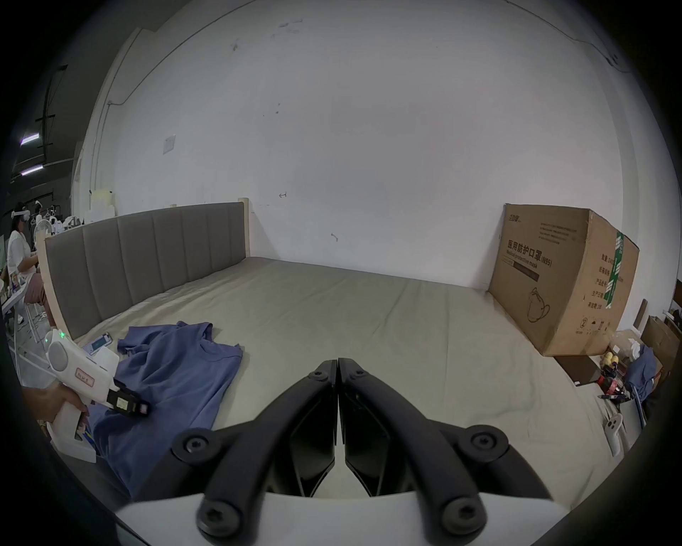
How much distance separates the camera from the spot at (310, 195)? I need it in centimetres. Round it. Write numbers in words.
one hundred seven centimetres
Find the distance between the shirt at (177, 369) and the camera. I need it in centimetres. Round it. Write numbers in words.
thirty-three centimetres
